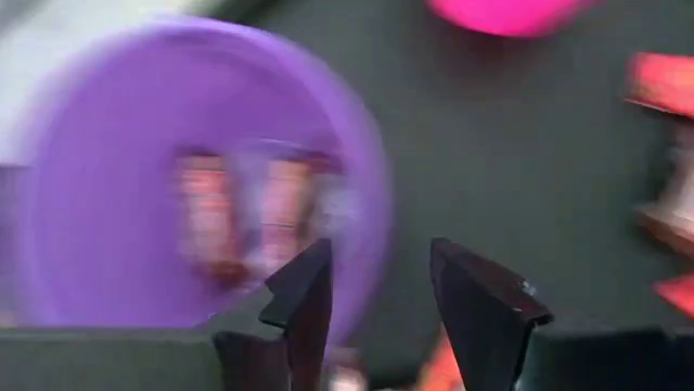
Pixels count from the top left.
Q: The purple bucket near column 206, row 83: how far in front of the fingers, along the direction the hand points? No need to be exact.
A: Roughly 9 cm
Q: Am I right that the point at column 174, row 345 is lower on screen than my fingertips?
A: Yes
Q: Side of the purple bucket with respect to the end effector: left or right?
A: Left
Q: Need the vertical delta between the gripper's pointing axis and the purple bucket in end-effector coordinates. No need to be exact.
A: Up: 5 cm
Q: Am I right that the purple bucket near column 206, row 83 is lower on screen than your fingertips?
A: No
